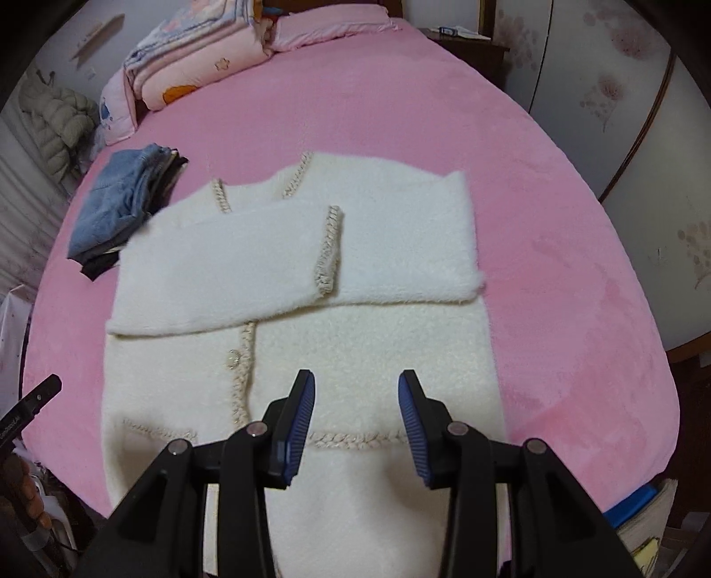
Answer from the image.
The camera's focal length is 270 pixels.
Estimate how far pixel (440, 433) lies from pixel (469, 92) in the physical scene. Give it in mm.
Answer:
about 739 millimetres
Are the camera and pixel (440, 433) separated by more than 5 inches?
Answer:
nope
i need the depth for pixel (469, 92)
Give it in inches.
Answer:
about 18.8 inches
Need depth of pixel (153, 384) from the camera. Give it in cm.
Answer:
about 27.7 centimetres
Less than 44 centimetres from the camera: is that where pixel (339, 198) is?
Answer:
yep
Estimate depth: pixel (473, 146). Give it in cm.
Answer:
about 38.2 centimetres
